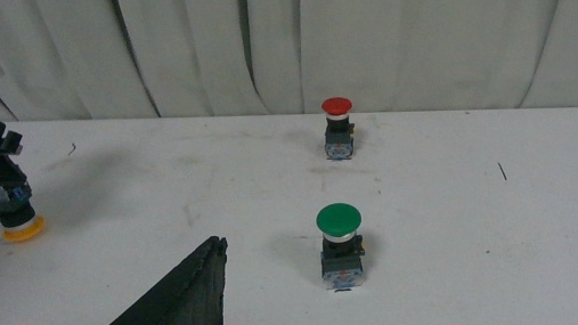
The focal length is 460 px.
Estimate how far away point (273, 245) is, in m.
0.47
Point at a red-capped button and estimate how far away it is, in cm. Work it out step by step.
Position in the image: (336, 105)
Edge pixels: (322, 106), (351, 106)
Size in pixels = 351 - 322 = 29 px
Actual size: about 3.7 cm
Depth = focal length * actual size / size in pixels = 460 * 3.7 / 29 = 58.7 cm
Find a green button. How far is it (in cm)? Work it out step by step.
Position in the image: (339, 219)
Edge pixels: (317, 220), (360, 220)
Size in pixels = 360 - 317 = 43 px
Actual size: about 3.6 cm
Depth = focal length * actual size / size in pixels = 460 * 3.6 / 43 = 38.5 cm
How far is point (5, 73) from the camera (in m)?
0.67
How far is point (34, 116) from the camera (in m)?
0.71
